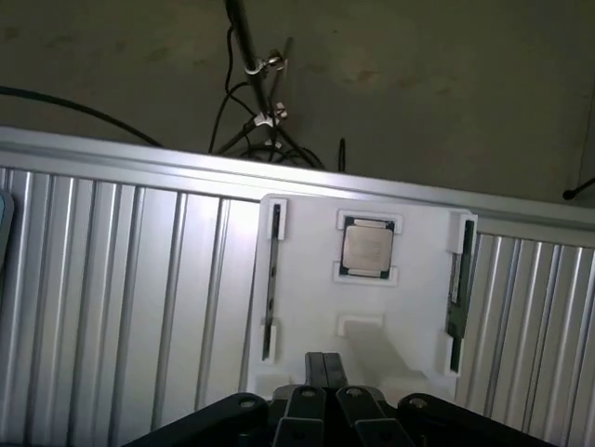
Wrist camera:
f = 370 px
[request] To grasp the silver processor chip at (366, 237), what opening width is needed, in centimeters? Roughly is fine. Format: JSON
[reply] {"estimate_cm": 4}
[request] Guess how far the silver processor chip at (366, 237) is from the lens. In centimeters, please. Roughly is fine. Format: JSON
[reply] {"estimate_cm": 32}
